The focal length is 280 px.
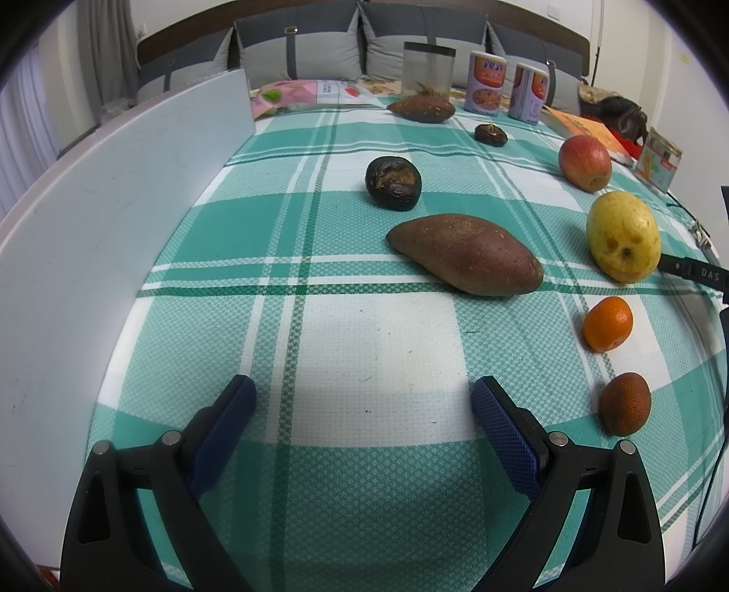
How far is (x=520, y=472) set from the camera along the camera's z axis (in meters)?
0.062

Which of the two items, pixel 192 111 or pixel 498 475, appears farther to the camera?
pixel 192 111

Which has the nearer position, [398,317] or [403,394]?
[403,394]

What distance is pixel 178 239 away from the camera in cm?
17.8

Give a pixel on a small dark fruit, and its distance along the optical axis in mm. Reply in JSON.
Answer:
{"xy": [490, 135], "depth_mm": 269}

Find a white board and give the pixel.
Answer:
(91, 218)

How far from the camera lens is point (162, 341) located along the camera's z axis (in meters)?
0.127

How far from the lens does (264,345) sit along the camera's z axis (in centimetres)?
12.7

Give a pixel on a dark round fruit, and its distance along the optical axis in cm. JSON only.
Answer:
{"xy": [392, 183], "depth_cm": 17.7}

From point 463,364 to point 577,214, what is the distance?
0.206m

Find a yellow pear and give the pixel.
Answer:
(623, 236)

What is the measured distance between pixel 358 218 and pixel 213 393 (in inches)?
5.39

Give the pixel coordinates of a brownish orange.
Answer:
(624,402)

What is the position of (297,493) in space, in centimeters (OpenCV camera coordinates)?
(-2.4, 7.3, 8.7)

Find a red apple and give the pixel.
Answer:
(585, 162)

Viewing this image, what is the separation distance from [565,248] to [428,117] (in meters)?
0.257

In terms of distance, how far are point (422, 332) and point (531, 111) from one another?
0.512 meters

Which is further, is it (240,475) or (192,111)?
(192,111)

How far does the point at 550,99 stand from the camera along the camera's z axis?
842 mm

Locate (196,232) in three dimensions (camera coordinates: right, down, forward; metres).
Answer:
(-0.125, -0.053, 0.183)

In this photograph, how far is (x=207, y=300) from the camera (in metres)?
0.144

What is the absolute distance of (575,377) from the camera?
4.29 inches

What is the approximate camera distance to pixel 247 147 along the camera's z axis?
11.05 inches
